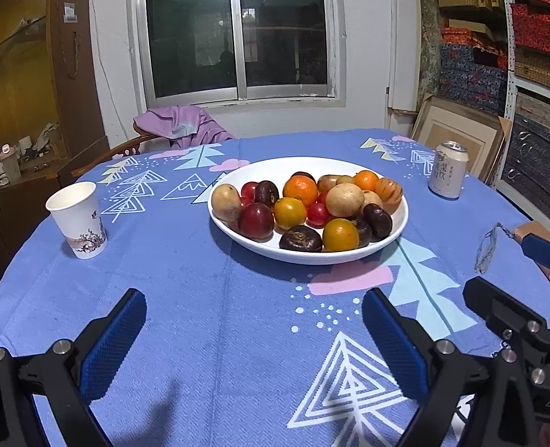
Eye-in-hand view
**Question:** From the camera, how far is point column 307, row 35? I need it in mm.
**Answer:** 1245 mm

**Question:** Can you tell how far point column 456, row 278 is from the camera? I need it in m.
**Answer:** 0.242 m

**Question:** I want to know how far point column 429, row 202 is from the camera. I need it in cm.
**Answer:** 38.1 cm

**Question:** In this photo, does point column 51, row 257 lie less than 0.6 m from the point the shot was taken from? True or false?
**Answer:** true

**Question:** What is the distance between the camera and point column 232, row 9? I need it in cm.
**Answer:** 107.7 cm

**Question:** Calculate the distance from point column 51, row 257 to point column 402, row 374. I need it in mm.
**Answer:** 400 mm

